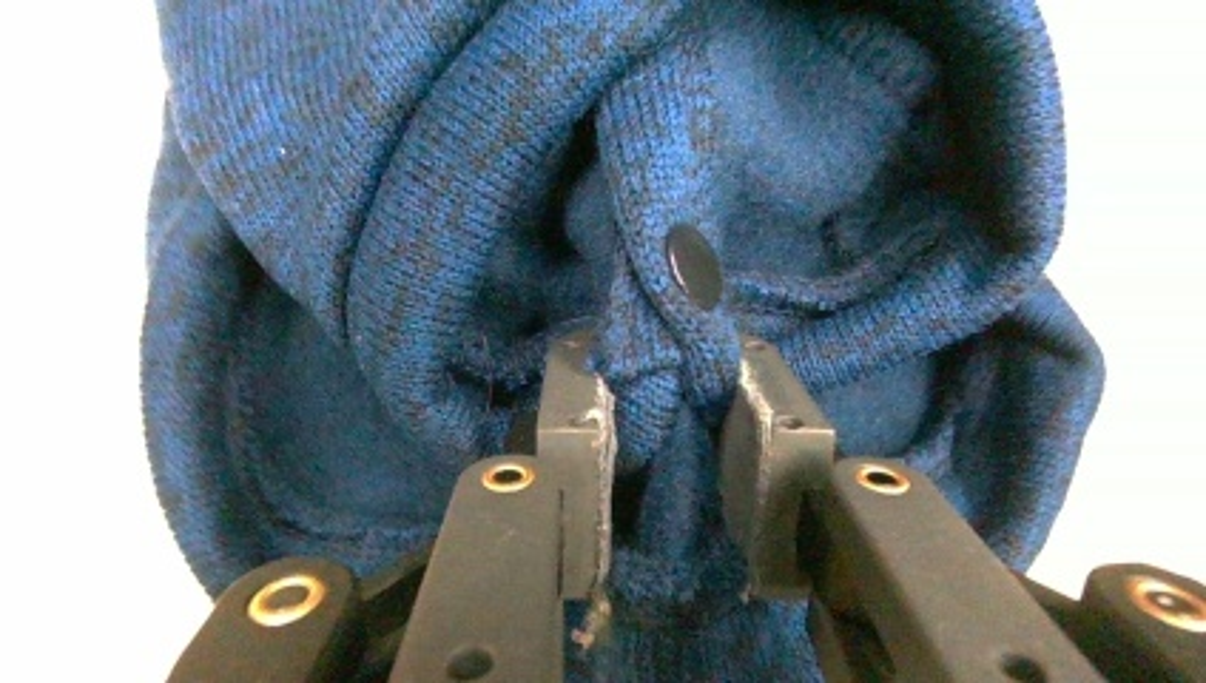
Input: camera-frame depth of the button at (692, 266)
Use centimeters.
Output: about 9.0 cm
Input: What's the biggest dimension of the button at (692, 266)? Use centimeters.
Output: about 1.2 cm
